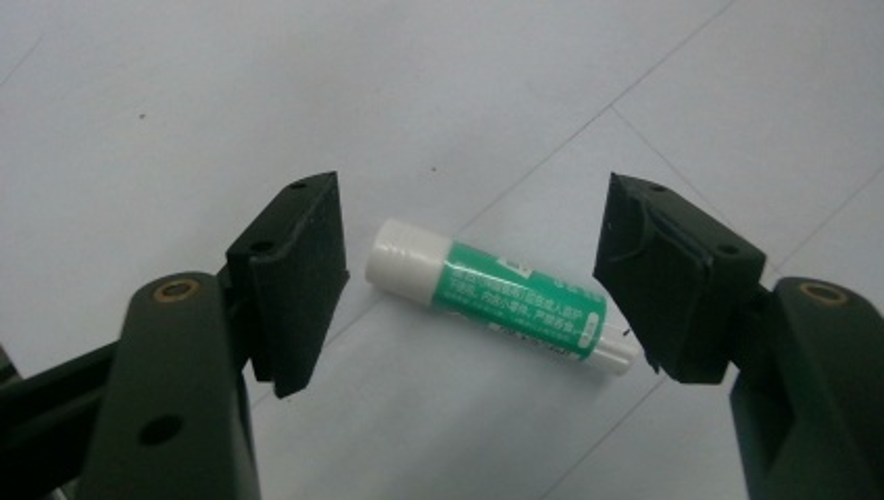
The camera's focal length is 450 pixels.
> Give me a length estimate for the small bottle. Use centimetres. A rough figure will do. Leave out the unit.
9
> Could you estimate how far the small bottle is from the camera in centimetres? A rough figure will do. Leave out the unit.
15
> the small bottle broader than 4.9 centimeters
No
